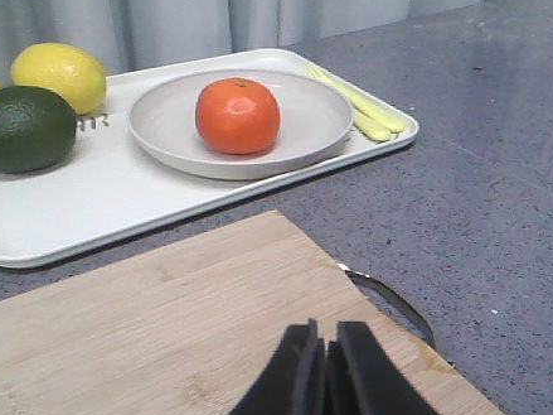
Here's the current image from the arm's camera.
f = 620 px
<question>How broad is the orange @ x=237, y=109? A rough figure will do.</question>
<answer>0.07 m</answer>
